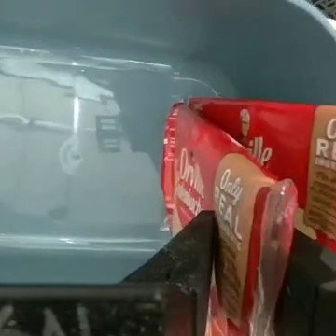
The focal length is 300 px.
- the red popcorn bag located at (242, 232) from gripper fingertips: 3.1 centimeters
